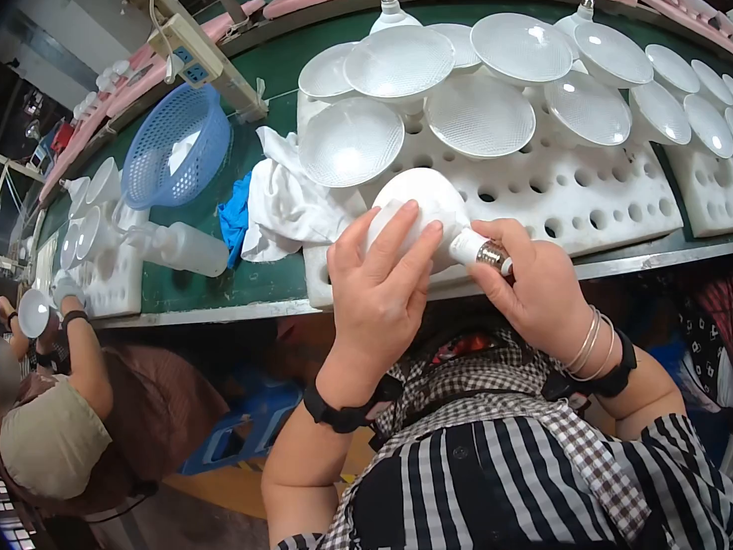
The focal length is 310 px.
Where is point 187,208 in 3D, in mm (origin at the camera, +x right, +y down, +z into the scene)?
(-342, -125, 501)

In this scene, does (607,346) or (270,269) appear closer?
(607,346)

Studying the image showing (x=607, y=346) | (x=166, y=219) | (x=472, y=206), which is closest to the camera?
(x=607, y=346)

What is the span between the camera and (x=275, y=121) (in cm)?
48.6

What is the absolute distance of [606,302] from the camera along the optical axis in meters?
0.835

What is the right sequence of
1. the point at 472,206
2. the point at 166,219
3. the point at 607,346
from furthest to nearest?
the point at 166,219 → the point at 472,206 → the point at 607,346

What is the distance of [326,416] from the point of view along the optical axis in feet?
0.882

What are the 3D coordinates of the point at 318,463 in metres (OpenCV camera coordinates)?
(-0.054, 0.194, 0.270)

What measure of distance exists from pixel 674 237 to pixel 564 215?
0.729 feet

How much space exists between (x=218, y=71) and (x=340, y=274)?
37.9 centimetres

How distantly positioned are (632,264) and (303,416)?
46.6cm

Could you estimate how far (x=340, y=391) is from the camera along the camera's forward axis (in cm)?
27.1

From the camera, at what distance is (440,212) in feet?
0.816

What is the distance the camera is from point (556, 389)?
0.820 ft

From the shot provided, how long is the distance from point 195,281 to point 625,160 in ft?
2.325

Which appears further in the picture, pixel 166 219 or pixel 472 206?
pixel 166 219

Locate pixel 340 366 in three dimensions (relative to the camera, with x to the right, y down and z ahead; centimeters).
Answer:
(-2.5, 8.3, 27.1)

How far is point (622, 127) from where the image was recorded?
22.8 centimetres

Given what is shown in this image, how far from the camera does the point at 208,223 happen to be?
0.475m

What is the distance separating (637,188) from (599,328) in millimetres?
254

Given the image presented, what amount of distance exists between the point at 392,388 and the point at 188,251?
325mm

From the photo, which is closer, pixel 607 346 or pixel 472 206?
pixel 607 346

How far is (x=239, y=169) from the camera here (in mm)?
485
